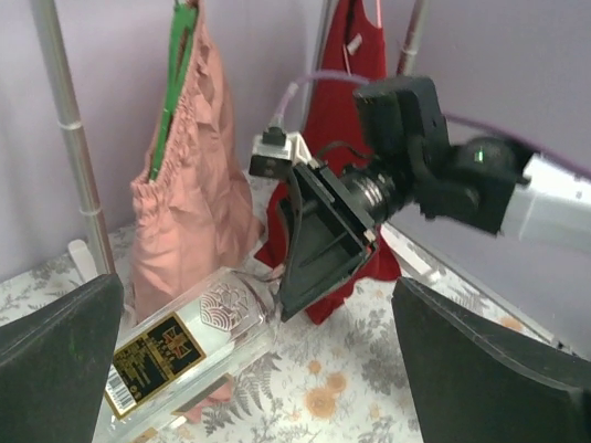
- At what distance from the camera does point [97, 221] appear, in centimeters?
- approx. 54 cm
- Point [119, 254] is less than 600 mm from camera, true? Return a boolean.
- false
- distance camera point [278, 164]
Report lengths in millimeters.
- approx. 453 mm
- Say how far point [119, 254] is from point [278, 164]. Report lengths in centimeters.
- approx. 48 cm
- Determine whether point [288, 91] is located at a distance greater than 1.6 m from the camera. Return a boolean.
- false
